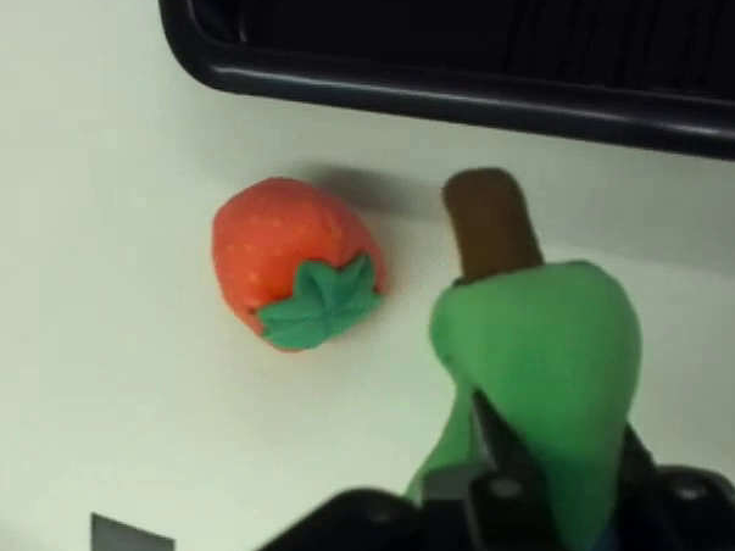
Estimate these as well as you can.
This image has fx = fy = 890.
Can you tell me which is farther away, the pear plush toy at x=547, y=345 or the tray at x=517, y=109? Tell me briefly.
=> It would be the tray.
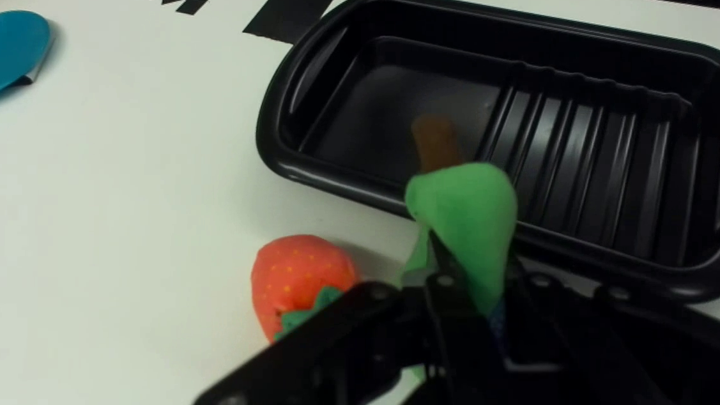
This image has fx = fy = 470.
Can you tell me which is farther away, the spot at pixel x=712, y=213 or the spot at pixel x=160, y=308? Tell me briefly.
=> It would be the spot at pixel x=160, y=308.
